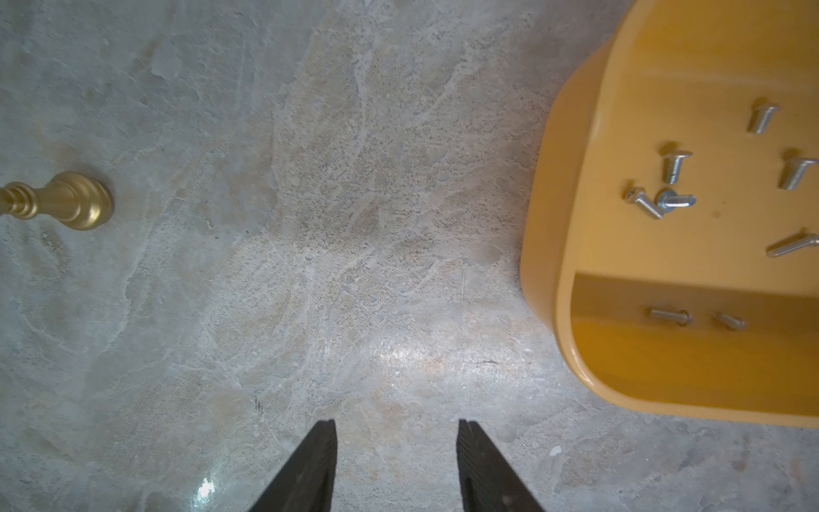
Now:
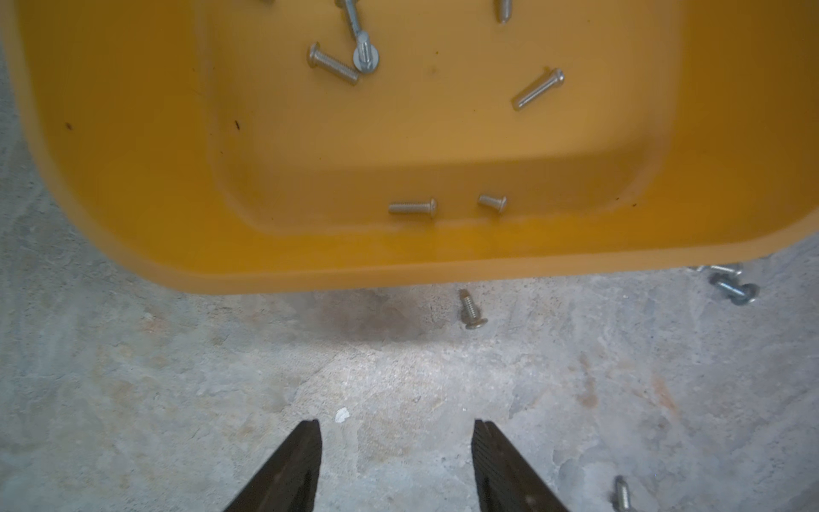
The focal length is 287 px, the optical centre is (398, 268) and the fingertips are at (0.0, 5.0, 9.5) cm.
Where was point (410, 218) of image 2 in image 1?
[662, 323]
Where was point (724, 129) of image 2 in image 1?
out of view
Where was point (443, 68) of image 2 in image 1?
[724, 215]
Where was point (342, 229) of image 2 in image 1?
[608, 322]
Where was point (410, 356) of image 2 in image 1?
[620, 417]
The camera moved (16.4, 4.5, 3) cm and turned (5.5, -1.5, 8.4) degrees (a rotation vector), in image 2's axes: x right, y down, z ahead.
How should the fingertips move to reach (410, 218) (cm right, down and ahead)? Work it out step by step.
Same point in image 1: (662, 323)
Lens distortion: small
Corrected for the turn = (662, 323) rotated by (-5.5, 1.5, -8.4) degrees = (688, 312)
Disparity in x = 688 - 410 = 278 px
Pixels from centre = 688 - 398 = 290 px
Depth = (focal length * move right - pixels from centre * move ahead) / disparity = (287 * 16.4 - 290 * 3) / 278 = (4706.8 - 870) / 278 = 3836.8 / 278 = 13.8 cm
Right of the camera ≈ 0.6 cm
Down from the camera ≈ -2.2 cm
Offset = (right, down, depth) - fingertips = (0.6, -2.2, 13.8) - (0.0, 5.0, 9.5) = (0.6, -7.2, 4.3) cm
Would the fingertips close on that exact spot? no
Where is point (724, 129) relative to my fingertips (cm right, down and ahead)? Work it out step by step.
Same point in image 1: out of view, so can't triangulate
Depth by eye ≈ 11.7 cm
Right of the camera ≈ 13.3 cm
Down from the camera ≈ -5.3 cm
Offset = (right, down, depth) - fingertips = (13.3, -5.3, 11.7) - (0.0, 5.0, 9.5) = (13.3, -10.3, 2.2) cm
Would the fingertips close on that exact spot? no
